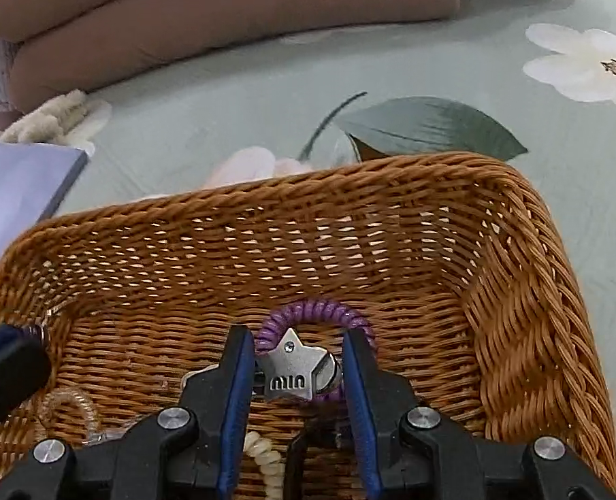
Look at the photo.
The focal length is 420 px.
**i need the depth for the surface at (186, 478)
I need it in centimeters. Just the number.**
6.6

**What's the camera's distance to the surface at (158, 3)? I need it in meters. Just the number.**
0.390

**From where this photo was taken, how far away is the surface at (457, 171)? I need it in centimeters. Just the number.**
16.9

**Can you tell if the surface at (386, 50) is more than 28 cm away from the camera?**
Yes

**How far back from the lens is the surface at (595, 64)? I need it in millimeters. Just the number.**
305

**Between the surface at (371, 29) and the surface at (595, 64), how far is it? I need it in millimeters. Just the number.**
243

